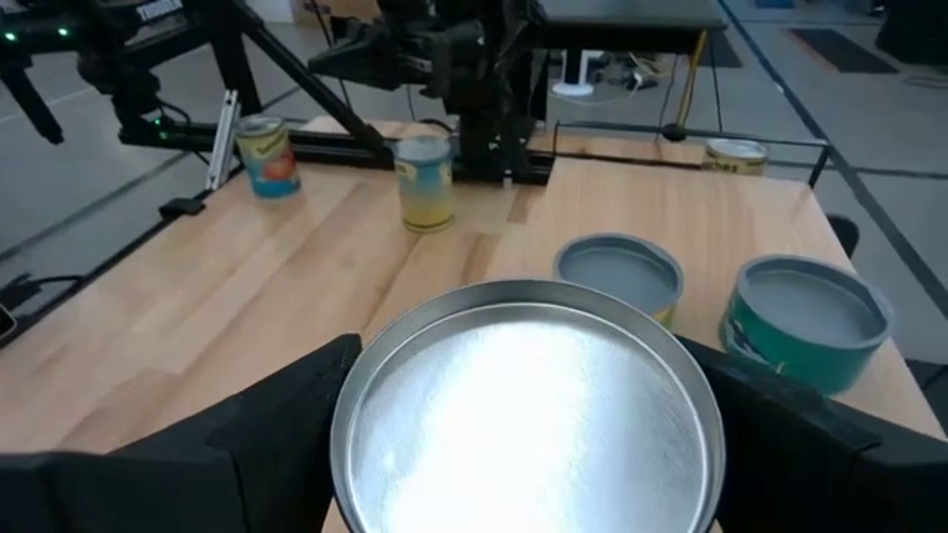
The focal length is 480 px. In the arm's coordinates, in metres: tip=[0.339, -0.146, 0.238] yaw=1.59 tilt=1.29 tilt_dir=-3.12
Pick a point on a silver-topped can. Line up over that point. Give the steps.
Silver-topped can: at (528, 407)
Spot straight below the gripper: (518, 351)
Offset right in the picture ≈ 0.001 m
Offset up in the picture ≈ -0.019 m
Picture right, in the arm's axes = (cos(yaw), sin(yaw)) = (cos(1.59), sin(1.59)) = (-0.019, 1.000)
Picture up, in the arm's axes = (-sin(yaw), cos(yaw)) = (-1.000, -0.019)
Move = offset right × picture right + offset up × picture up = 0.001 × (-0.019, 1.000) + (-0.019) × (-1.000, -0.019) = (0.019, 0.001) m
Goal = tip + move = (0.339, -0.146) + (0.019, 0.001) = (0.358, -0.145) m
Distance to move = √(0.019² + 0.001²) = 0.019 m
Lined up already (within 0.02 m)? 0.019 < 0.02, so yes
